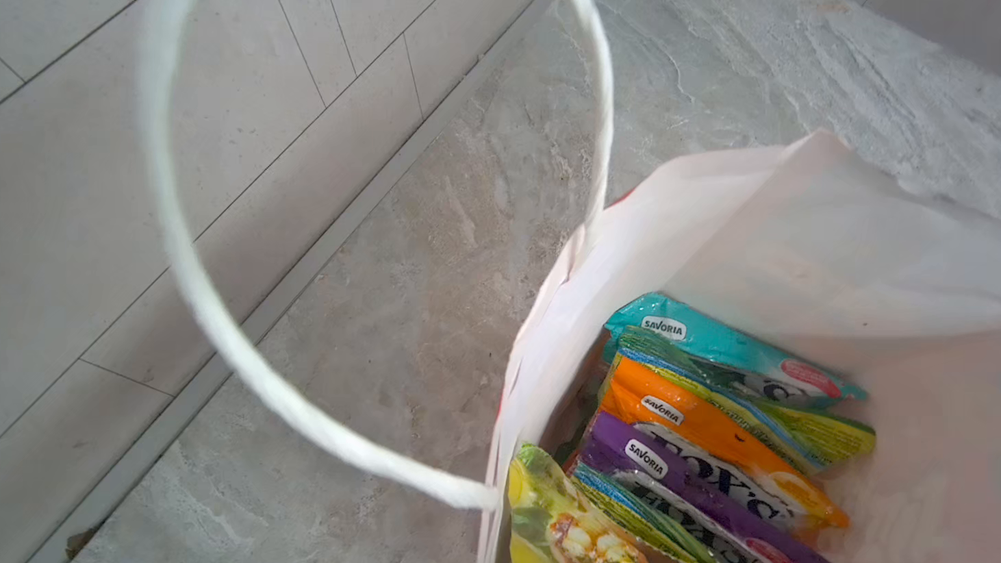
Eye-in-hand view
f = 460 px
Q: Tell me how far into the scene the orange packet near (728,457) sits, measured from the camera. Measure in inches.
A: Roughly 9.8in.
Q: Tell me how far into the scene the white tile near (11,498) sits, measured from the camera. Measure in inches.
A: Roughly 11.9in.
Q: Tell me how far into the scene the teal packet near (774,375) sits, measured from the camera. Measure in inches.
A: Roughly 10.5in.
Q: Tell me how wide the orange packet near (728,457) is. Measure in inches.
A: Roughly 1.3in.
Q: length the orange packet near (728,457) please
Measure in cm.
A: Roughly 13.7cm.
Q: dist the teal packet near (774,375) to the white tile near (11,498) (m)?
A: Roughly 0.493m.
